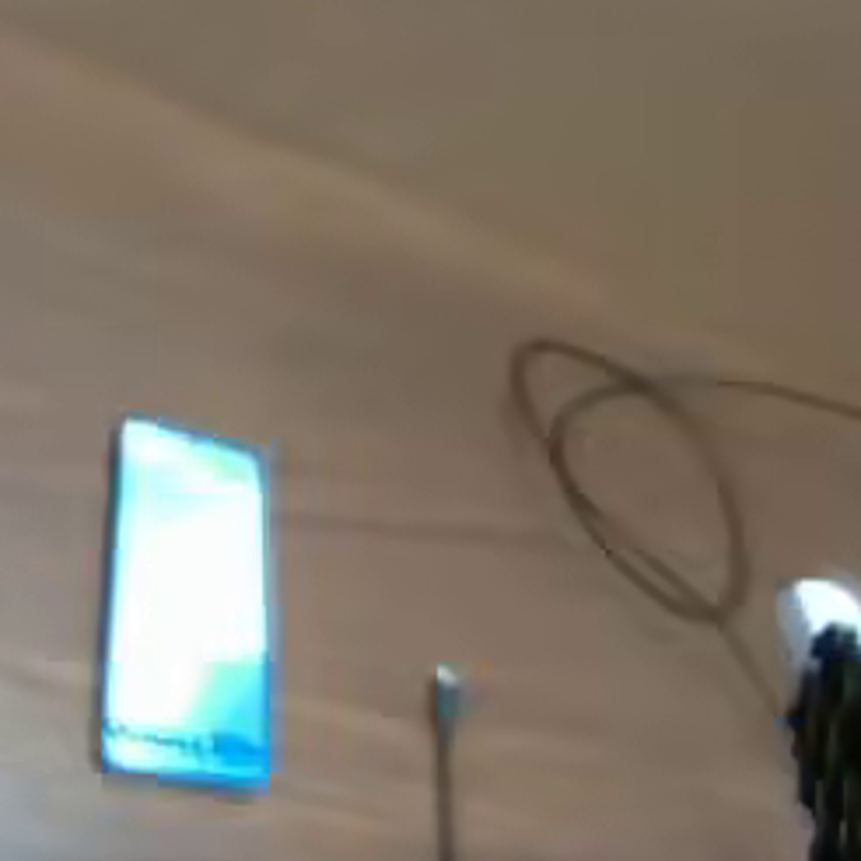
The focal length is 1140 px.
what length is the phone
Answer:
15.5 centimeters
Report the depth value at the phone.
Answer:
47.1 centimeters
